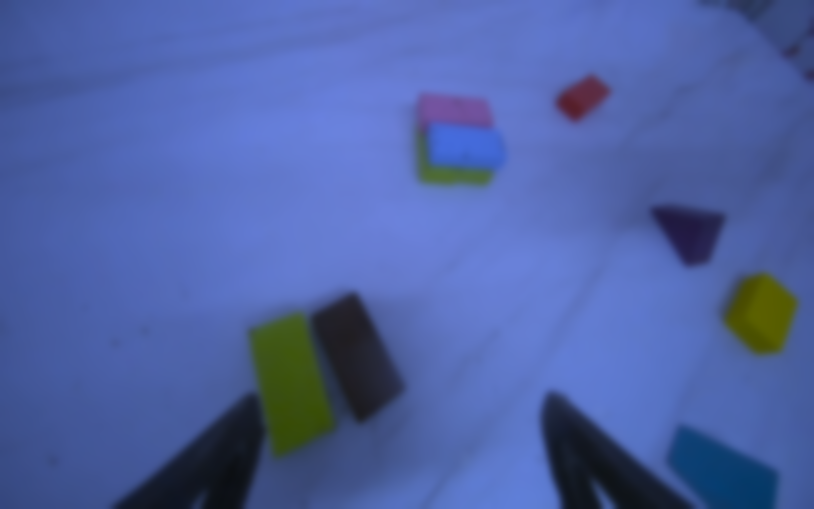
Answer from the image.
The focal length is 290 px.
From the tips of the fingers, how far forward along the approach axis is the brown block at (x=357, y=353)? 2.2 inches
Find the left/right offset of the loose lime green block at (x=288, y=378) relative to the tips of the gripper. left by 2.3 inches
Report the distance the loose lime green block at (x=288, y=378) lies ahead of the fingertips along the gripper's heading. 1.7 inches
